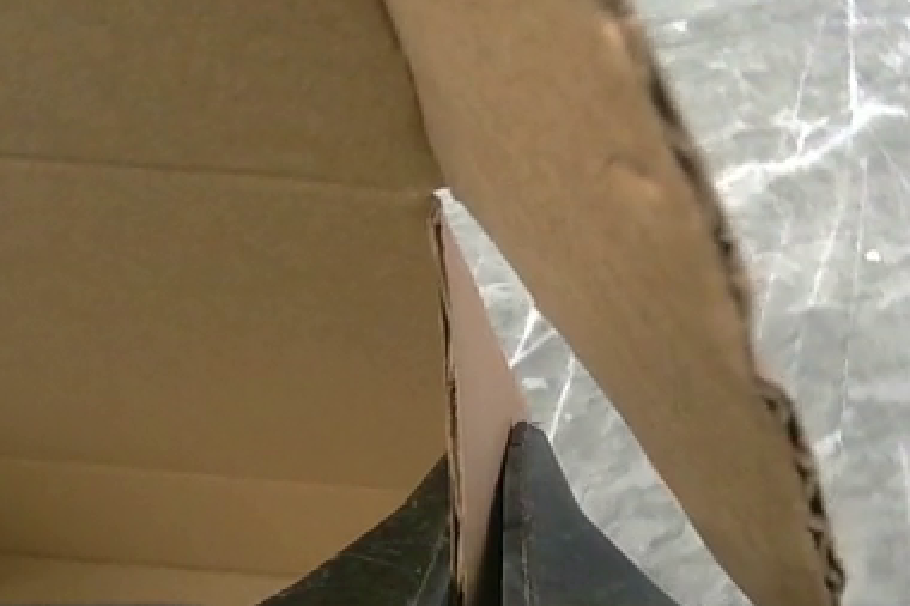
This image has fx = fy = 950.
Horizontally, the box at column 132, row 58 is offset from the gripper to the left.
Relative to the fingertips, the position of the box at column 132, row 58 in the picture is higher.
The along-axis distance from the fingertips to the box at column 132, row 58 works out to 0.034 meters.
